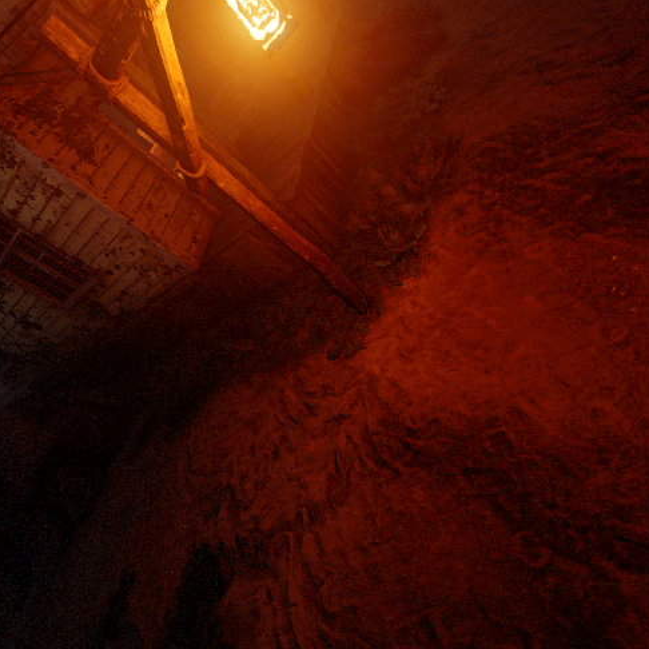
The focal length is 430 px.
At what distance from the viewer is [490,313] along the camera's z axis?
3.41 m

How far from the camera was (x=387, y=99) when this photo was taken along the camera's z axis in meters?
7.27

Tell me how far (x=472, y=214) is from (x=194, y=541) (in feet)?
14.4

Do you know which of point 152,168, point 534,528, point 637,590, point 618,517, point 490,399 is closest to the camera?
point 637,590

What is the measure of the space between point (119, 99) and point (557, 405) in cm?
359

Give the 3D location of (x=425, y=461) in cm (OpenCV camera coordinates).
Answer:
(72, 99, 310)

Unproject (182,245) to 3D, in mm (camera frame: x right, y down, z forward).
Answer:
(-2052, -1144, 6095)

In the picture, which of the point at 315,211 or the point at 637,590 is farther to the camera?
the point at 315,211

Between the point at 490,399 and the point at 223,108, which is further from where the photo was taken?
the point at 223,108

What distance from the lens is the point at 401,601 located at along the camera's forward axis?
268cm

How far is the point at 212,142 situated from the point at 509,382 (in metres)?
3.67

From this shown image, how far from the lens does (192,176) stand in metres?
3.26

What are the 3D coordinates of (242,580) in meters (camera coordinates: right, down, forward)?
(-0.72, 2.23, 3.69)

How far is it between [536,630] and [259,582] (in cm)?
221

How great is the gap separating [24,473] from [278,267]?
514 centimetres

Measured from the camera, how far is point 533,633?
2.14 meters

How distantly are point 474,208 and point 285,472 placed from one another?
10.3ft

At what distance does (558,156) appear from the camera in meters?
3.83

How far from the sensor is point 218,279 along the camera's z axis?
244 inches

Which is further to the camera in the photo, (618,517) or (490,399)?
(490,399)

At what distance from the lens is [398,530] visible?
2.91 metres

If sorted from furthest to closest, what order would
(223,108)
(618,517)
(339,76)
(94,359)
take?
(94,359)
(223,108)
(339,76)
(618,517)

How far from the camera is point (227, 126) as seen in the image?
800 centimetres
